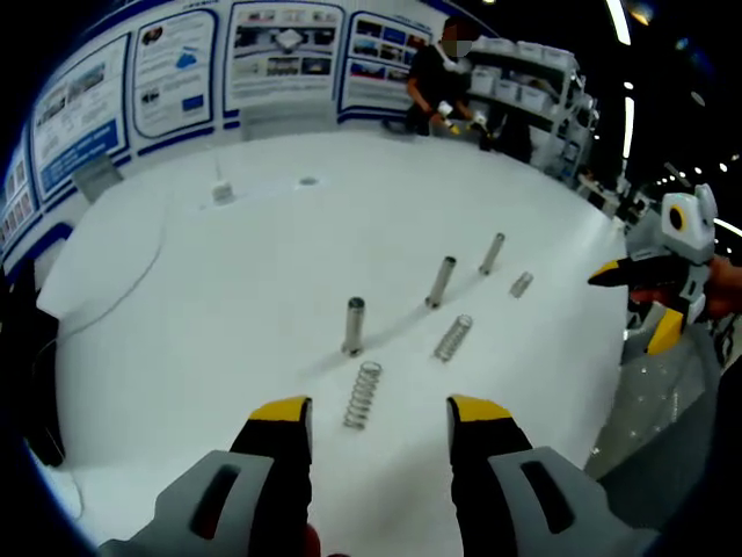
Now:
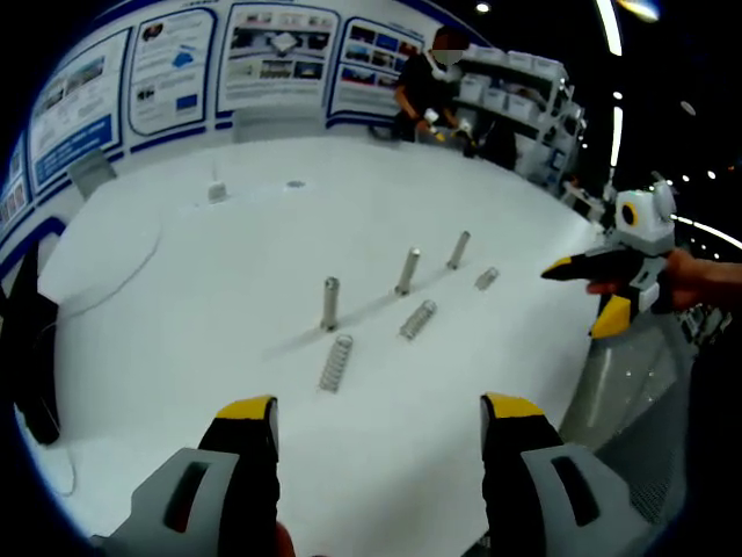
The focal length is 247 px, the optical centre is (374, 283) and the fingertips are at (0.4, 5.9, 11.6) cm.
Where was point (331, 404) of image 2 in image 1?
[356, 444]
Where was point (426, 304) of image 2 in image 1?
[461, 319]
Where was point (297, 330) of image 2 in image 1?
[317, 352]
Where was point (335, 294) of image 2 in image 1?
[360, 315]
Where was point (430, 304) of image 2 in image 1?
[466, 319]
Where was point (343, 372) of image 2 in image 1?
[370, 406]
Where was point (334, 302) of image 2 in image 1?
[359, 324]
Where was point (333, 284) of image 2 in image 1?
[357, 306]
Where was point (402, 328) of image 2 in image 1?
[437, 349]
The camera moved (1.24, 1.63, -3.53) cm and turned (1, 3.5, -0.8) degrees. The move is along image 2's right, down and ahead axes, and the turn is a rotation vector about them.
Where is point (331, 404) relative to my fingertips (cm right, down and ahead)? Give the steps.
Match in image 1: (356, 444)
Lens distortion: too large to triangulate
Depth ≈ 17.5 cm
Right of the camera ≈ -3.4 cm
Down from the camera ≈ 9.5 cm
Offset = (right, down, depth) − fingertips = (-3.4, 9.5, 17.5) − (0.4, 5.9, 11.6) = (-3.8, 3.6, 5.9) cm
Between the fingers? no
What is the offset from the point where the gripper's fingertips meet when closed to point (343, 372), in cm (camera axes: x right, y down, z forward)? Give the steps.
Match in image 1: (370, 406)
Lens distortion: too large to triangulate
Depth ≈ 19.8 cm
Right of the camera ≈ -2.7 cm
Down from the camera ≈ 7.5 cm
Offset = (right, down, depth) − fingertips = (-2.7, 7.5, 19.8) − (0.4, 5.9, 11.6) = (-3.1, 1.6, 8.2) cm
Between the fingers? no
